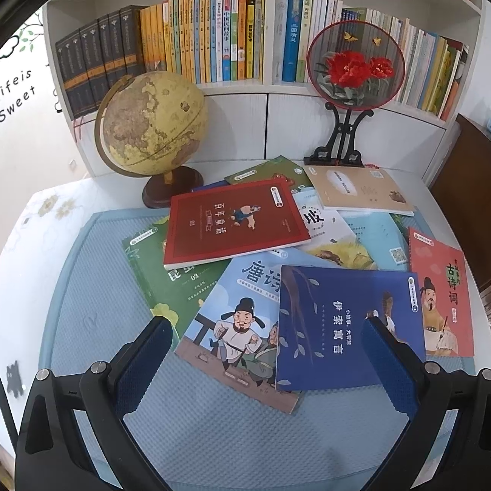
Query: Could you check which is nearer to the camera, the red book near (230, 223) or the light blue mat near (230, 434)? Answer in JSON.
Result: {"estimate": "light blue mat"}
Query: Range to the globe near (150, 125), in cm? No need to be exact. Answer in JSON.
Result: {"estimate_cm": 27}
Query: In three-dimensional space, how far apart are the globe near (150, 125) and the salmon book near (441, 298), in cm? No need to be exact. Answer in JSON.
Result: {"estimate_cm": 54}
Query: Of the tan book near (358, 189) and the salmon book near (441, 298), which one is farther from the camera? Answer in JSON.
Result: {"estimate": "tan book"}
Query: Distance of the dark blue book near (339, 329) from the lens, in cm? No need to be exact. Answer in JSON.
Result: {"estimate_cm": 28}
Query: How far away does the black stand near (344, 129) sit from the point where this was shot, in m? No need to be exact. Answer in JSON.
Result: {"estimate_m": 0.45}
